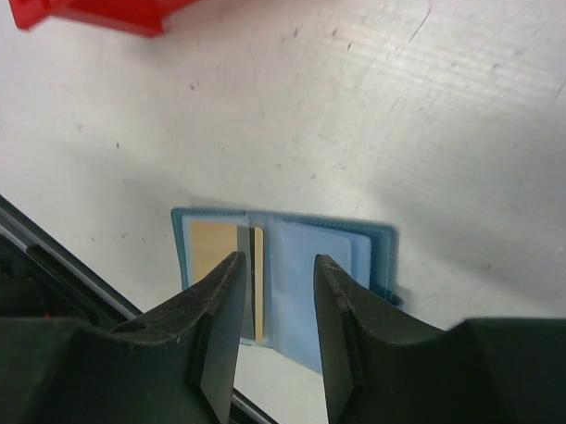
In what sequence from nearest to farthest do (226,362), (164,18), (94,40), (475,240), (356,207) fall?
(226,362) < (475,240) < (356,207) < (164,18) < (94,40)

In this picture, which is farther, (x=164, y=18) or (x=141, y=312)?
(x=141, y=312)

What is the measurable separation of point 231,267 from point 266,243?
12.3cm

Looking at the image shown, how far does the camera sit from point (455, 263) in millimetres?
191

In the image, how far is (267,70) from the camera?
222mm

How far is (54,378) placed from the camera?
3.1 centimetres

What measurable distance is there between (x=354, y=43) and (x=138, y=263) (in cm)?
25.5

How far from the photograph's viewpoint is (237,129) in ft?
0.795

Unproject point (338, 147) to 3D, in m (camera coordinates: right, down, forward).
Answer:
(0.032, -0.037, 0.210)

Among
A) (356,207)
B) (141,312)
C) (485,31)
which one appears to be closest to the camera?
(485,31)

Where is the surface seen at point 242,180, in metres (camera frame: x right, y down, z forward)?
(-0.028, -0.021, 0.249)

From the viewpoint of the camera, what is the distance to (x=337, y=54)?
0.198m

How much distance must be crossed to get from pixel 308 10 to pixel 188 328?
0.622 feet

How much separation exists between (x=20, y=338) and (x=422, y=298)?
203mm

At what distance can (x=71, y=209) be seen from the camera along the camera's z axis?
36.3 centimetres

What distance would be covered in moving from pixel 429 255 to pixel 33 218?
41.5 cm

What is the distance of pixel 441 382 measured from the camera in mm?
39

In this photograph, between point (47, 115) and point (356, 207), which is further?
point (47, 115)

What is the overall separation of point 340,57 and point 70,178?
28.7 cm

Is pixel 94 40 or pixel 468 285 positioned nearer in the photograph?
pixel 468 285

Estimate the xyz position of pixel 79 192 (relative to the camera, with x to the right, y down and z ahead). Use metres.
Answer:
(-0.196, -0.019, 0.350)

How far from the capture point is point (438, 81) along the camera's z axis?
176mm

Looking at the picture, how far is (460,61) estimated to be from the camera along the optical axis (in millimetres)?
170
